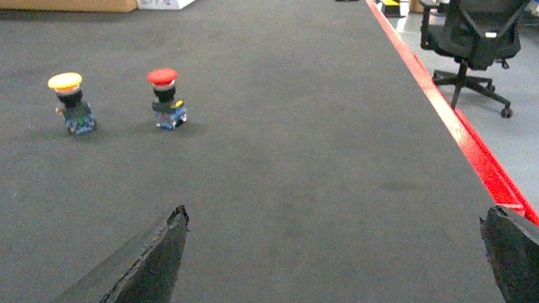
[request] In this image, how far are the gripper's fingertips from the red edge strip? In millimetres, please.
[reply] 390 mm away.
